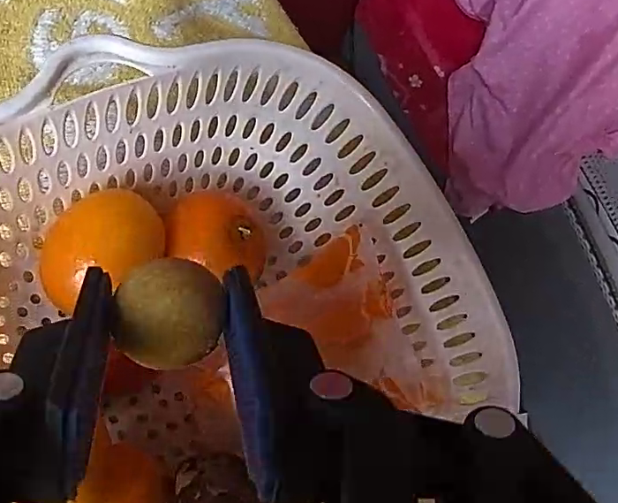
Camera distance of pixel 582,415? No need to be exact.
about 103 cm
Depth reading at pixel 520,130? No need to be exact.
about 92 cm
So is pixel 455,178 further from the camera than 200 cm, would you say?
no
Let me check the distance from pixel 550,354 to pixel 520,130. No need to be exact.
about 49 cm
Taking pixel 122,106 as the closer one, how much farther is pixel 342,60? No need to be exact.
about 111 cm
